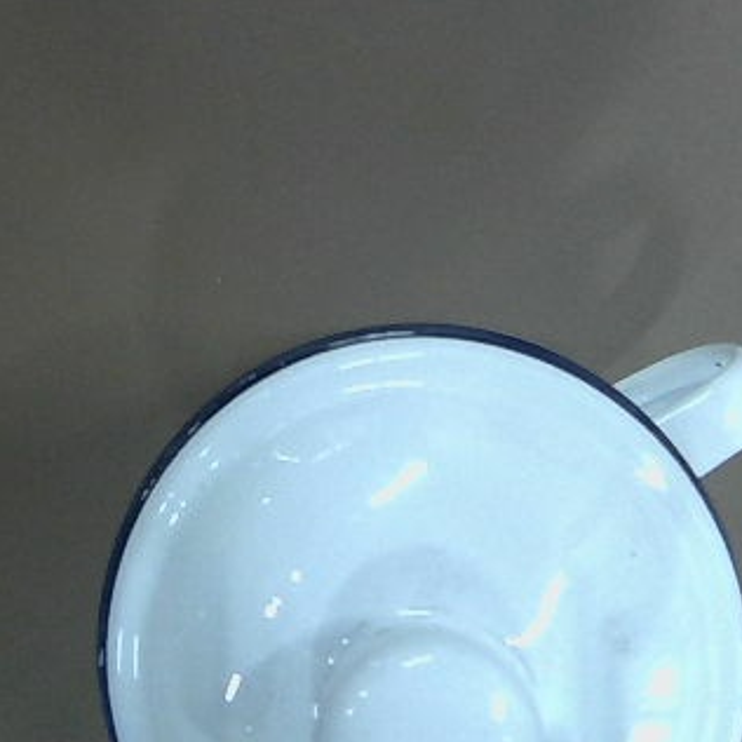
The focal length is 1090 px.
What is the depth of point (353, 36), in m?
0.290
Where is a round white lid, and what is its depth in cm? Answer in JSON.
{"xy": [428, 560], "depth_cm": 17.3}
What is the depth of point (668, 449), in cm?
18.0
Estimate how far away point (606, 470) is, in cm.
17.8
